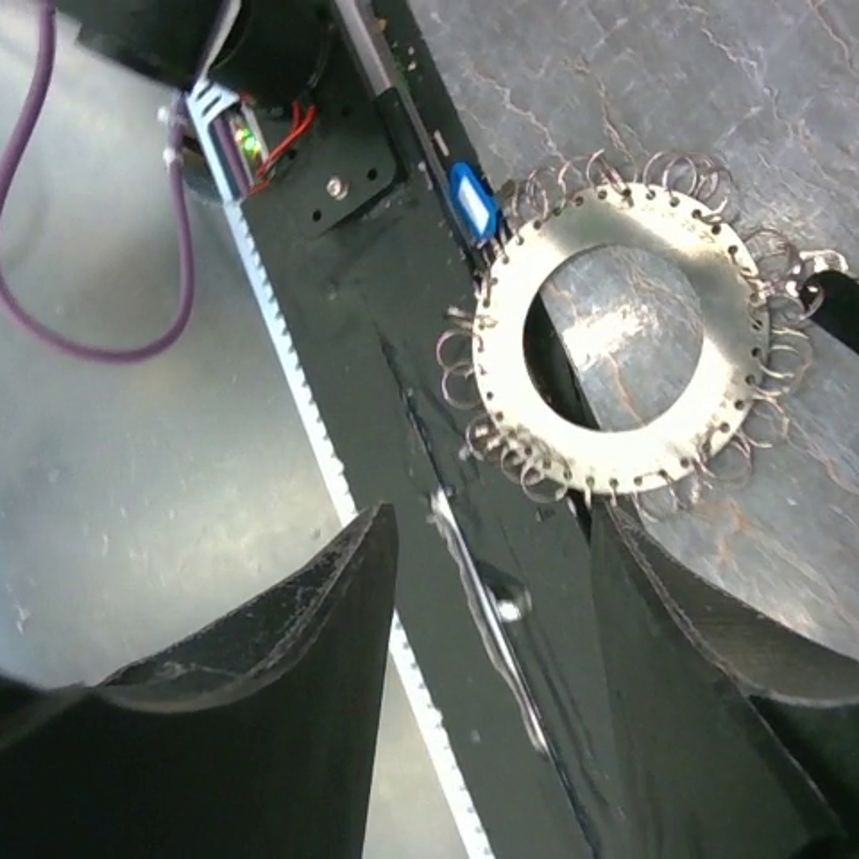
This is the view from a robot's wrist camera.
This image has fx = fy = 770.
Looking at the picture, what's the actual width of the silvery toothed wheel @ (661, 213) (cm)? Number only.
17
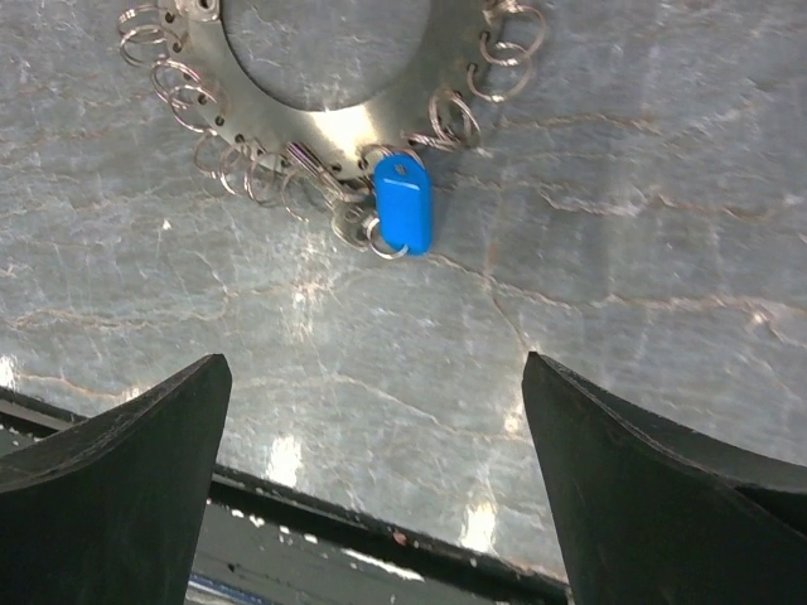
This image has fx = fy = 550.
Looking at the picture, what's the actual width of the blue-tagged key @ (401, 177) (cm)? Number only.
2
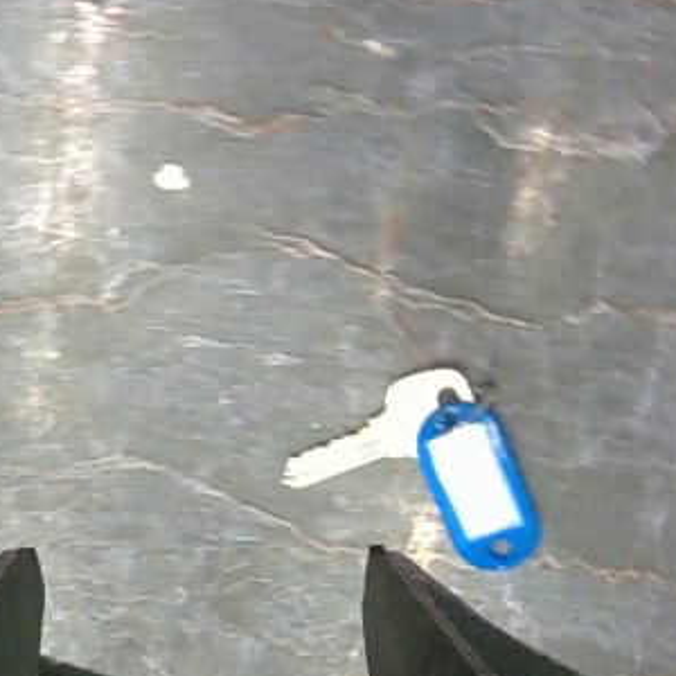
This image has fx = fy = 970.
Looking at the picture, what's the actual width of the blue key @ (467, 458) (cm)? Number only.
2
